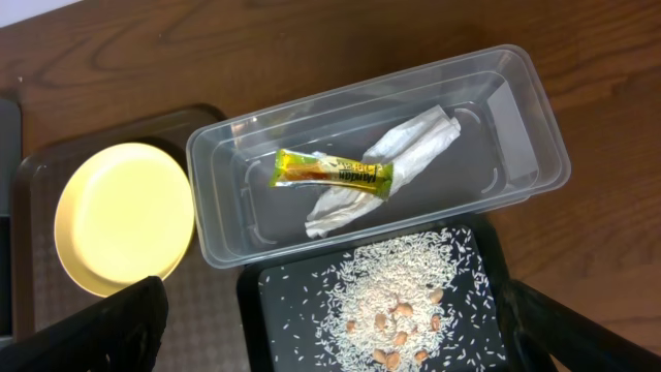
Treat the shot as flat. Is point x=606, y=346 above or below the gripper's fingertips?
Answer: In the shot, point x=606, y=346 is below the gripper's fingertips.
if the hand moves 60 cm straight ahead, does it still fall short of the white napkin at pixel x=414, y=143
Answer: No
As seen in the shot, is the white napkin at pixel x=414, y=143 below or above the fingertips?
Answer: The white napkin at pixel x=414, y=143 appears above the fingertips in the shot.
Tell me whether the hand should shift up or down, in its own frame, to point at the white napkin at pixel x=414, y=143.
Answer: The gripper should go down.
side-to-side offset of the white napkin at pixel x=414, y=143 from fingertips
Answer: I'd say 9.3 cm to the right.
